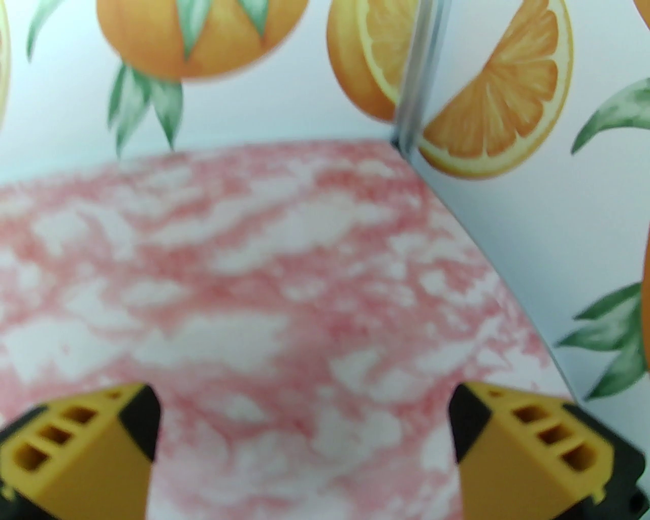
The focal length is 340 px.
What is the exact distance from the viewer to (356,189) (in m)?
0.370

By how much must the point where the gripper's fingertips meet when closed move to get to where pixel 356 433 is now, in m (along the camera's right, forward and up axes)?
(0.028, 0.094, -0.066)

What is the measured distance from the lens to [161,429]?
6.60 inches

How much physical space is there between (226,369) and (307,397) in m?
0.056

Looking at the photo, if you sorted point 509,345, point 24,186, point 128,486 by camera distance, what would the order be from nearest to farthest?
point 128,486 < point 509,345 < point 24,186

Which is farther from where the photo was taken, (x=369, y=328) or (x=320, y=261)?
(x=320, y=261)

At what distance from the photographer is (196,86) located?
1.230 feet

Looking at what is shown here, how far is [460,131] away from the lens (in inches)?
15.68

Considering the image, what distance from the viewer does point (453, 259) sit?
1.008ft

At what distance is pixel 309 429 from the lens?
0.183 m

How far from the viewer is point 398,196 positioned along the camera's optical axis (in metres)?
0.372

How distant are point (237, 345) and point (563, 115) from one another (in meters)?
0.365

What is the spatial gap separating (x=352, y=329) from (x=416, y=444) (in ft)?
0.318

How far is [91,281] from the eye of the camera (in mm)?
238

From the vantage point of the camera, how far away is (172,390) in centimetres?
18.8

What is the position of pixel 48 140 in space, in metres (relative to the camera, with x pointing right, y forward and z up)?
(-0.357, 0.340, 0.147)

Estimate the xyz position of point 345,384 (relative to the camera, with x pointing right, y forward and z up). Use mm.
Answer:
(25, 208, -90)

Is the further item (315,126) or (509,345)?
(315,126)

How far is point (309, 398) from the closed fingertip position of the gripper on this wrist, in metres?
0.118

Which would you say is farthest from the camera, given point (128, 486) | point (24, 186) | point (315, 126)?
point (315, 126)

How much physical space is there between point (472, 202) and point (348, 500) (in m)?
0.369

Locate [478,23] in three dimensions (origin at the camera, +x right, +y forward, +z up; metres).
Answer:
(0.216, 0.309, 0.282)

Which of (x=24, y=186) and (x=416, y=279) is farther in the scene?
(x=24, y=186)

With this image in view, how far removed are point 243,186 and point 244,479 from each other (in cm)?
27.8

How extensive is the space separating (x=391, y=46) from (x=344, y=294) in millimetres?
356

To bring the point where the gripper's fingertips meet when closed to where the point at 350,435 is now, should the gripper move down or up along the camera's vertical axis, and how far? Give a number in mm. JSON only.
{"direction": "down", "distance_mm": 67}

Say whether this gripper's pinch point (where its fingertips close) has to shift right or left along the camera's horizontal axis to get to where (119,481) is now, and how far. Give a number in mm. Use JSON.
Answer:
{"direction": "left", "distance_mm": 52}
